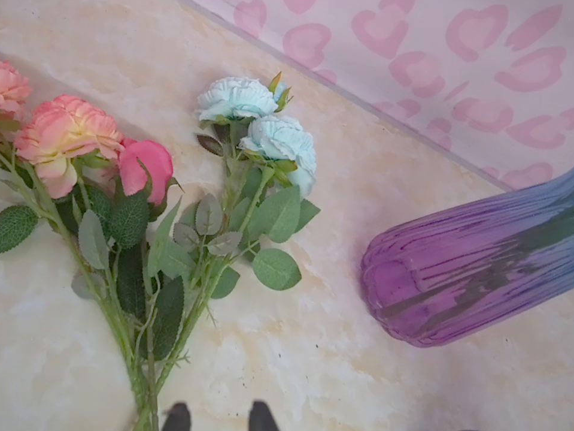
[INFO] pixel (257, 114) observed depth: 36cm
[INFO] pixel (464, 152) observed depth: 63cm
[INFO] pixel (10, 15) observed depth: 32cm
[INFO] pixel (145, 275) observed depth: 27cm
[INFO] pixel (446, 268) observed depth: 35cm
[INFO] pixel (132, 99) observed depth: 35cm
